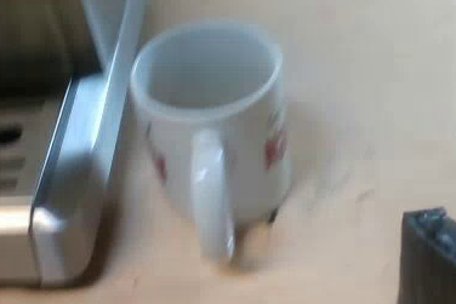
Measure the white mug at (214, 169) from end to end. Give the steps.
Actual size ≈ 13.7 cm
Edge pixels: (201, 21), (222, 260)
Size in pixels = √((222 - 201)² + (260 - 21)²) = 240 px
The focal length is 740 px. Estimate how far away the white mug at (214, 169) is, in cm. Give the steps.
Depth = focal length × actual size / size in pixels = 740 × 13.7 / 240 = 42.2 cm
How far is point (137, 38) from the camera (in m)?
0.538
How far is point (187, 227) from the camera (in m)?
0.435
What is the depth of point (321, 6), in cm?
57.5
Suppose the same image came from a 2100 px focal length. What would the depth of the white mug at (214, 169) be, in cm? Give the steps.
Depth = focal length × actual size / size in pixels = 2100 × 13.7 / 240 = 119.9 cm
